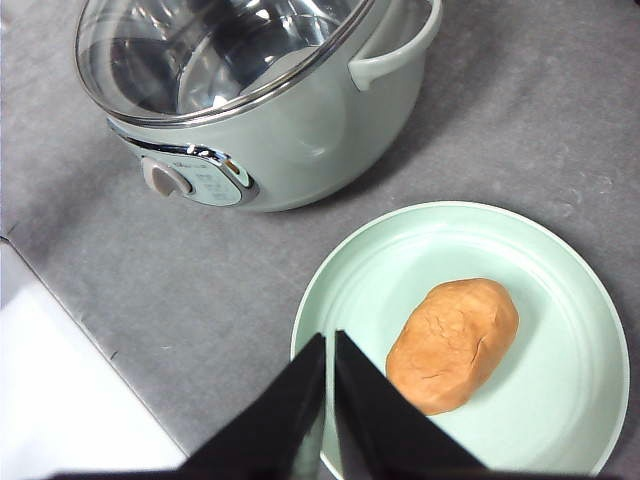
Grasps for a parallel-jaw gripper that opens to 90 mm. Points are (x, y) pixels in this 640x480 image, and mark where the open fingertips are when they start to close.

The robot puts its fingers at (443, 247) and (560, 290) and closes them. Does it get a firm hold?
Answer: No

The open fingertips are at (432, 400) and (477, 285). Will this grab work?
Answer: No

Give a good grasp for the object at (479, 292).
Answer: [[404, 306], [513, 380]]

